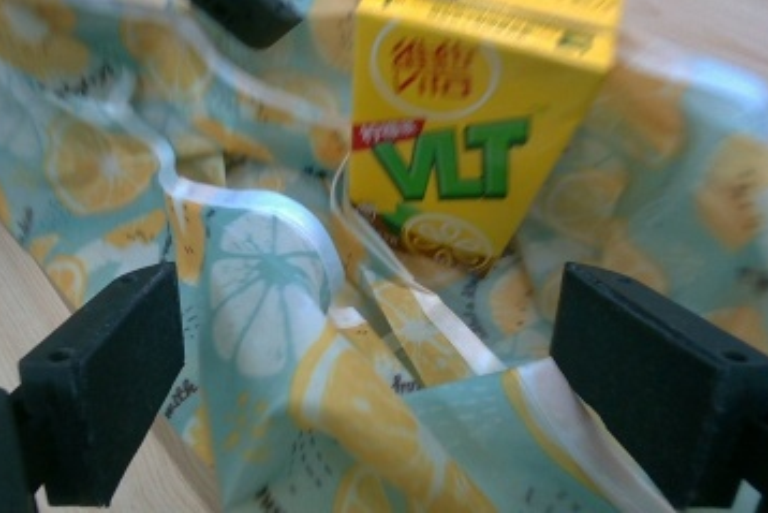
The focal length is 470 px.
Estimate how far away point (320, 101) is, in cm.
20.8
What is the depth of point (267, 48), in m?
0.200
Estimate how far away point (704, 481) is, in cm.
6.4
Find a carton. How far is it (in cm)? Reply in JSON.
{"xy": [464, 116], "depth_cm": 13.5}
